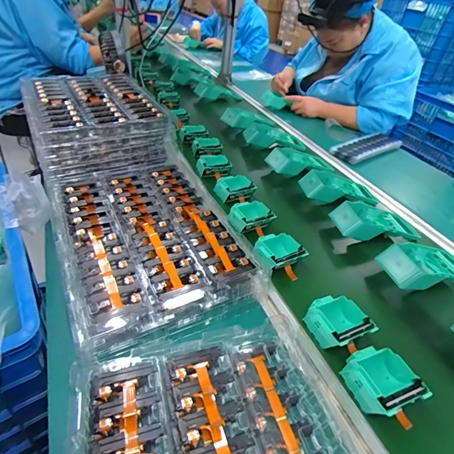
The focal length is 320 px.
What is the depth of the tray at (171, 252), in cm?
54.5
